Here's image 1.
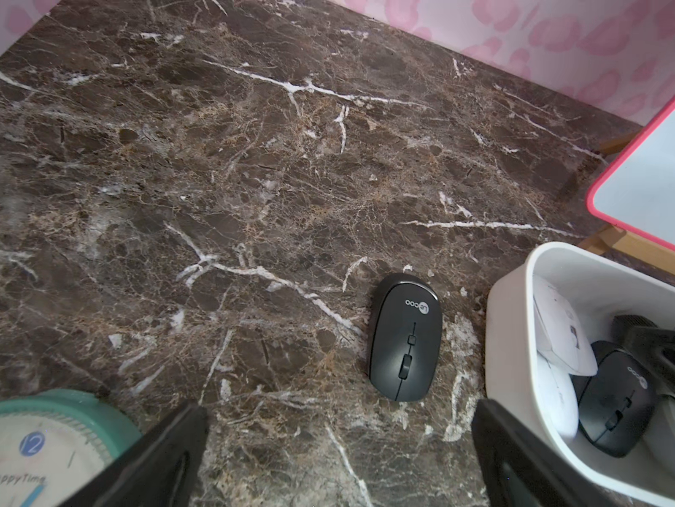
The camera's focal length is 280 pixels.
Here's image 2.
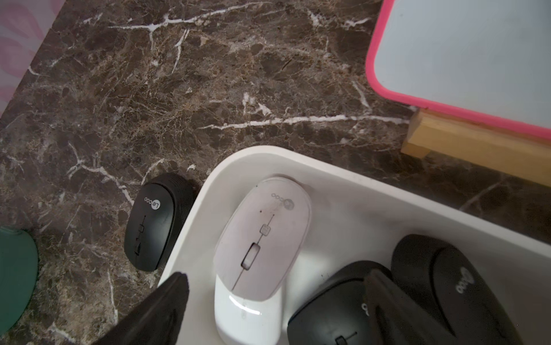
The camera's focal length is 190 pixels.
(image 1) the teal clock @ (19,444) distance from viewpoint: 146 mm
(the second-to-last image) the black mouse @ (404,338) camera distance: 219 mm
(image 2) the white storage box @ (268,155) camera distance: 144 mm
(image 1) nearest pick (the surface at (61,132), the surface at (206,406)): the surface at (206,406)
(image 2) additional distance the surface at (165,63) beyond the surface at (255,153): 136 mm
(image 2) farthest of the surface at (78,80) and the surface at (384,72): the surface at (78,80)
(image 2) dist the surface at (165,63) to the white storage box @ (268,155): 248 mm
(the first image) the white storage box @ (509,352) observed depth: 217 mm
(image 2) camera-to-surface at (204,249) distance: 162 mm
